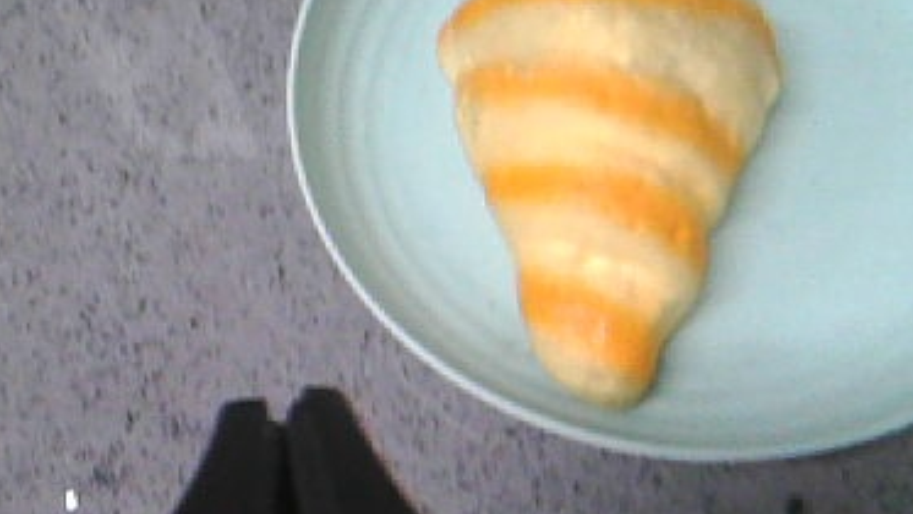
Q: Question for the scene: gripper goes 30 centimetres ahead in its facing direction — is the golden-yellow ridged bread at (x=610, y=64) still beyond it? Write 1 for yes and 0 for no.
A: 0
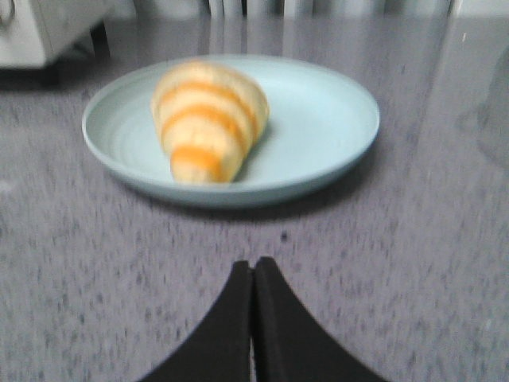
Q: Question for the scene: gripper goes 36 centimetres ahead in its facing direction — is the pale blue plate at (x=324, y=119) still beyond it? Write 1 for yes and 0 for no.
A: 0
